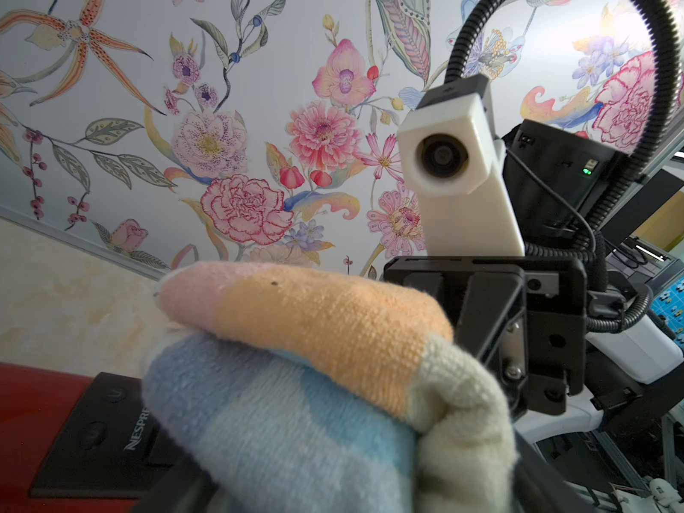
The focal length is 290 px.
Tell me the distance from the viewpoint to pixel (274, 227). [cm]
57.2

Report the depth value at pixel (622, 51). [cm]
44.2

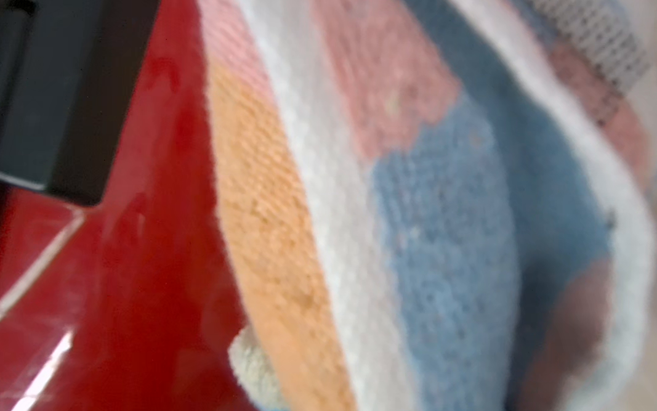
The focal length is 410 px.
Tell me the distance from the viewpoint to pixel (140, 150). [cm]
8.6

Report the depth value at pixel (121, 387). [cm]
8.9

